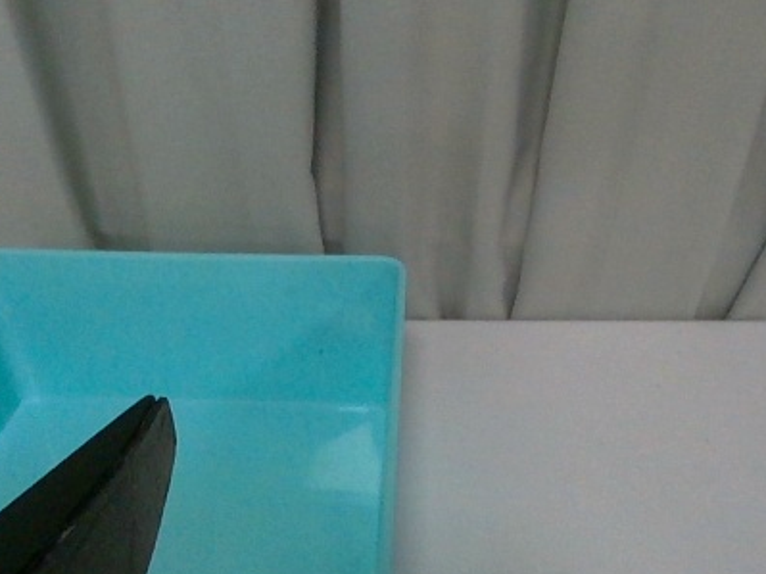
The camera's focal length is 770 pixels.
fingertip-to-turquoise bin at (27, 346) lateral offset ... Left: 8.9 inches
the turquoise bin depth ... 17.5 inches
